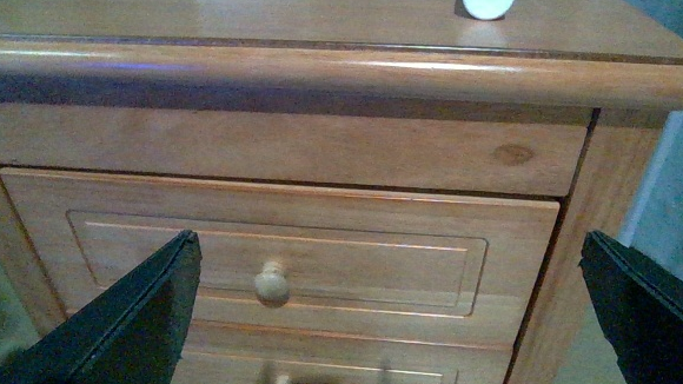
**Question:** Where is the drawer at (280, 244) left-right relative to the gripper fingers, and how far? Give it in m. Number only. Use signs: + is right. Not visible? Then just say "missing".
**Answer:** -0.056

